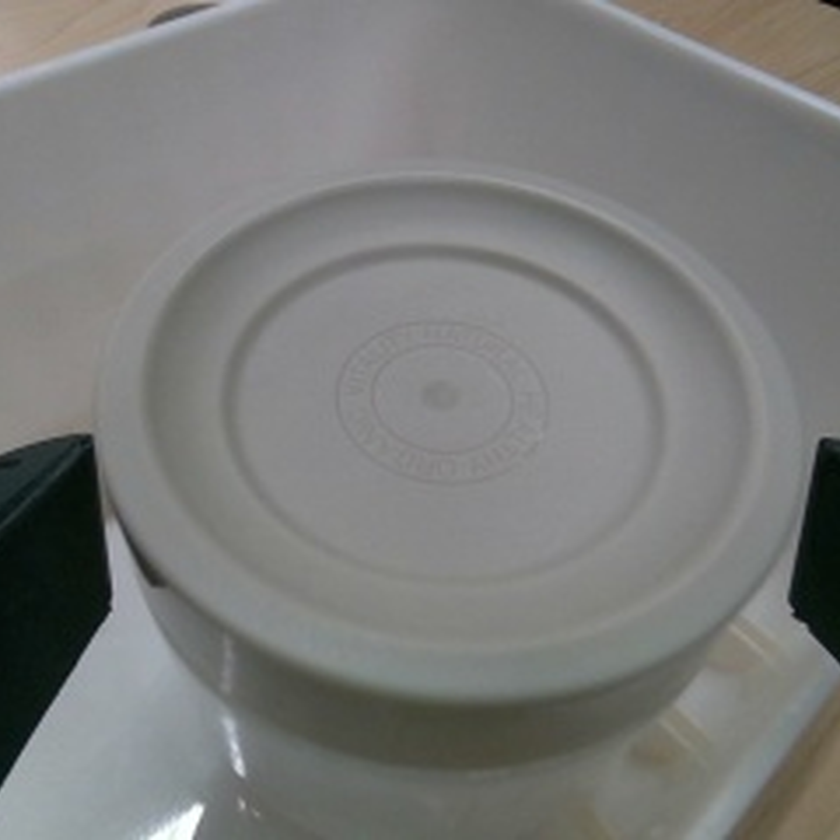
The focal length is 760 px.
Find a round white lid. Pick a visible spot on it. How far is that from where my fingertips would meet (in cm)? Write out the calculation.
Where the fingertips would meet: at (450, 470), depth ≈ 11.4 cm
Round white lid: at (449, 442), depth ≈ 8.4 cm
Forward = object depth − fingertip depth = 8.4 − 11.4 = -3.0 cm
Right of the fingertips ≈ -0.2 cm
Down from the fingertips ≈ -0.5 cm
Distance = √(forward² + right² + down²) = √((-3.0)² + (-0.2)² + (-0.5)²) = 3.0 cm
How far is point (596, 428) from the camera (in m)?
0.086
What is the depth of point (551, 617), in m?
0.069
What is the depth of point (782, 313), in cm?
14.6
